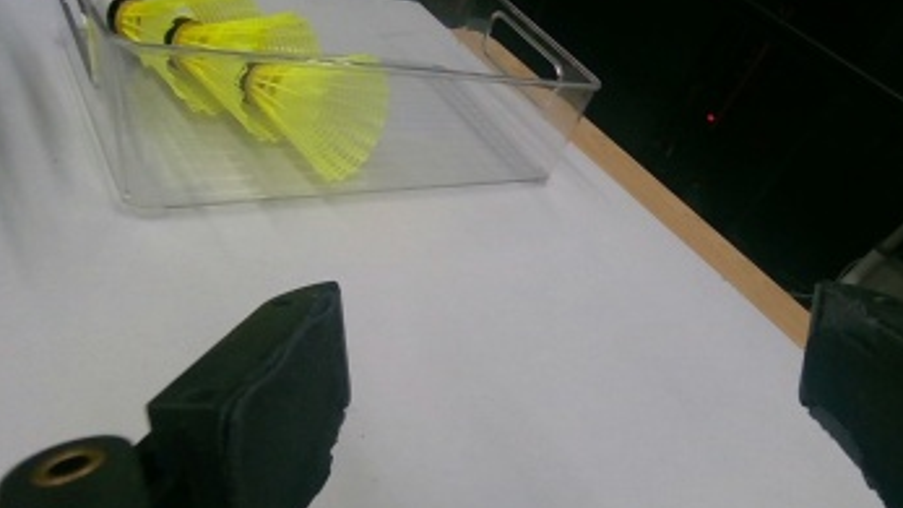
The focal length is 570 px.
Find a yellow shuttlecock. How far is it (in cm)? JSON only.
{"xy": [321, 100], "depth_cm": 24.9}
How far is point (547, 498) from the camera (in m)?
0.220
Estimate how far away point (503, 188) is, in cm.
37.1
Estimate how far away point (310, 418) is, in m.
0.078
